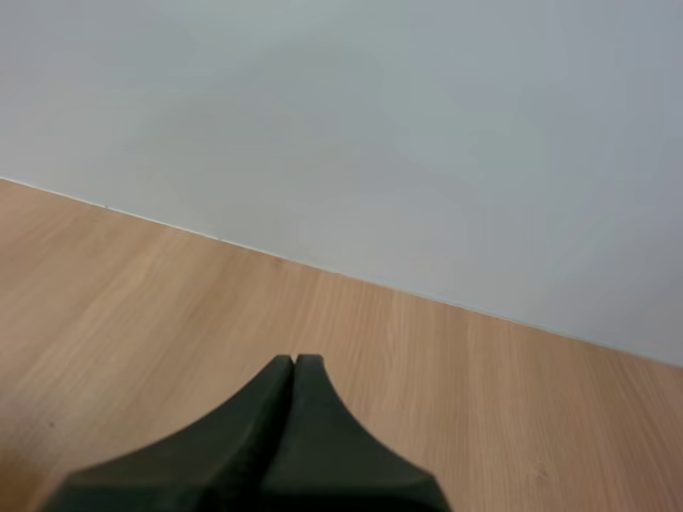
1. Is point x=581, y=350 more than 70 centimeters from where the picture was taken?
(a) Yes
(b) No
b
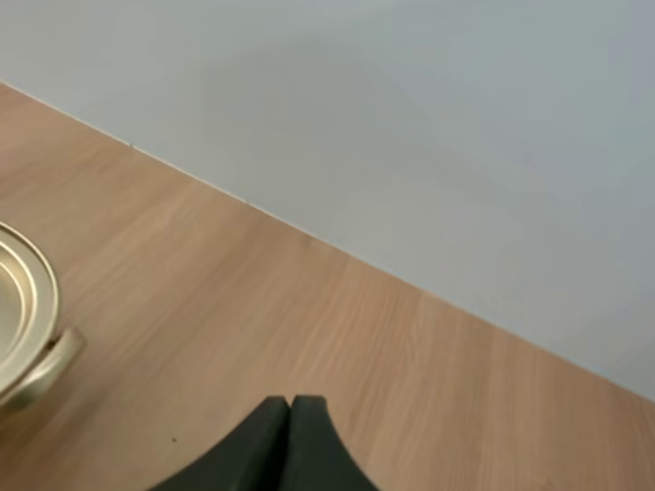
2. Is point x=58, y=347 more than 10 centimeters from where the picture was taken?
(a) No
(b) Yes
b
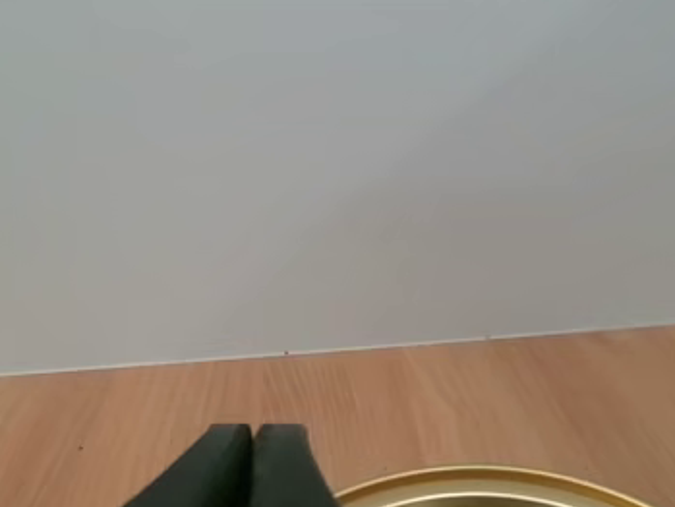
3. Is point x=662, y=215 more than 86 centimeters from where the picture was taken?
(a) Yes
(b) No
b
